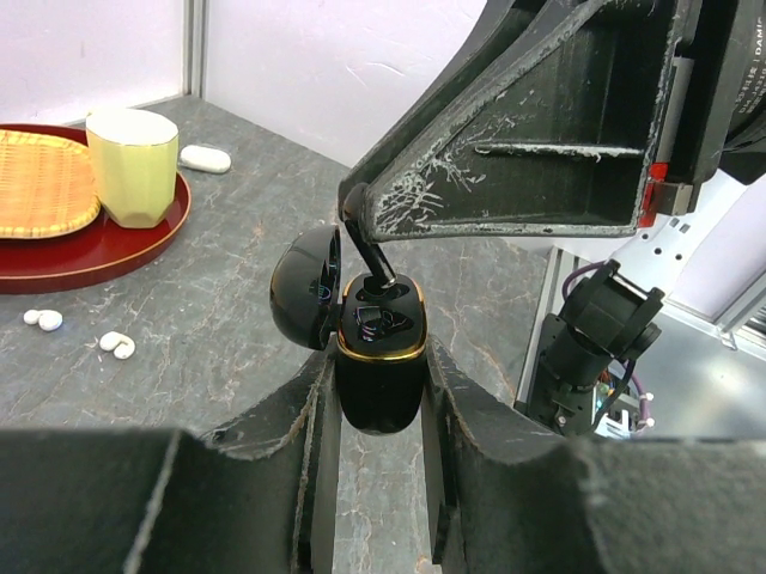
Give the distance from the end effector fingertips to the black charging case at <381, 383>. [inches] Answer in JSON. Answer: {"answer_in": 1.2}
